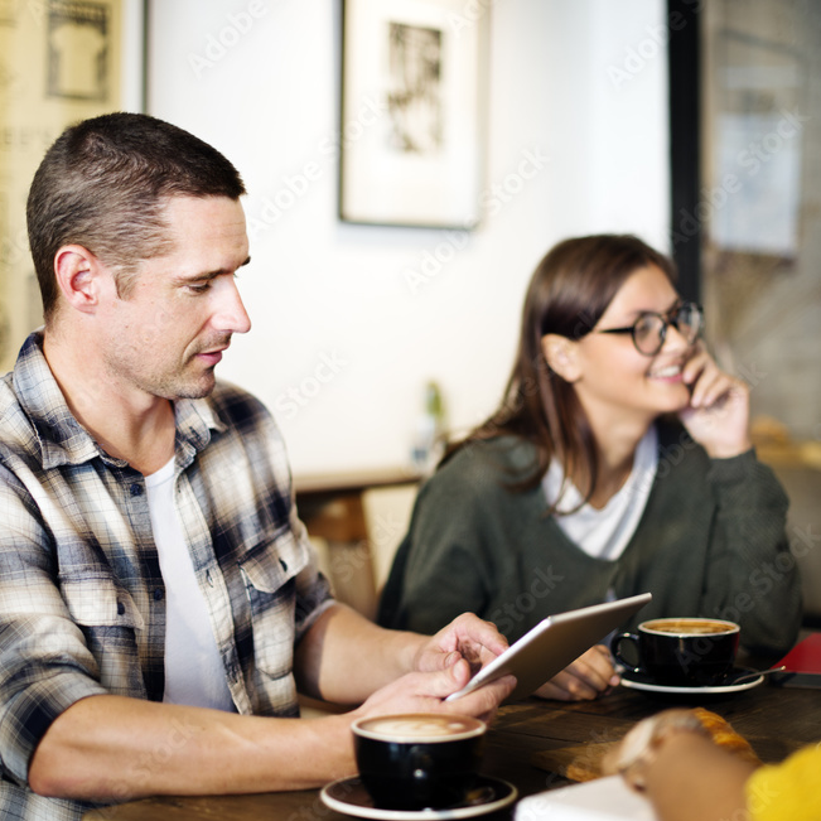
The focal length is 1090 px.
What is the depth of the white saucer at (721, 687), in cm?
136.4
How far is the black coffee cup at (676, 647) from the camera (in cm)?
136.6
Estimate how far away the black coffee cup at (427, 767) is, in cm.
93.2
